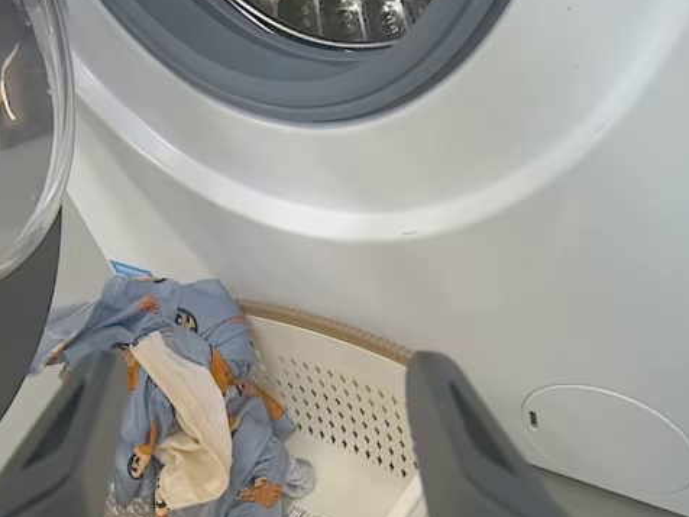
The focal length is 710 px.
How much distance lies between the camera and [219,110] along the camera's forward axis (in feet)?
1.593

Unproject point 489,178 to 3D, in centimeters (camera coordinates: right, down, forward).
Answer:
(7.7, -4.3, 39.9)

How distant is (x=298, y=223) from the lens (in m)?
0.497

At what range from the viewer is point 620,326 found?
40.9 cm

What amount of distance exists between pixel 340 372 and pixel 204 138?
0.206 metres

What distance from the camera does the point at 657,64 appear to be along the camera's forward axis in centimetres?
30.8

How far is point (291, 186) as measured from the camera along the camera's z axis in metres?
0.492

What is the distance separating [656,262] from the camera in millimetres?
371

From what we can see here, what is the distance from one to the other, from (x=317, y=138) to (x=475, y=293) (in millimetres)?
135

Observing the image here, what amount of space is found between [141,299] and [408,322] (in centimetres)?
21.1

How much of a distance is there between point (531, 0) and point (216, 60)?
0.714 ft

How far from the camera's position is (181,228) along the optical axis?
0.575 m

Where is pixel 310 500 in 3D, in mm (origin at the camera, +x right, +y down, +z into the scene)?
(-28, 194, 584)

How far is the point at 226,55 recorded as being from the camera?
0.474 meters

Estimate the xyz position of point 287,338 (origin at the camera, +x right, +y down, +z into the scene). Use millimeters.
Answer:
(-45, 63, 573)

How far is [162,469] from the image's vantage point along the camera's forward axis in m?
0.518

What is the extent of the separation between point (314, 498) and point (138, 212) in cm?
27.7
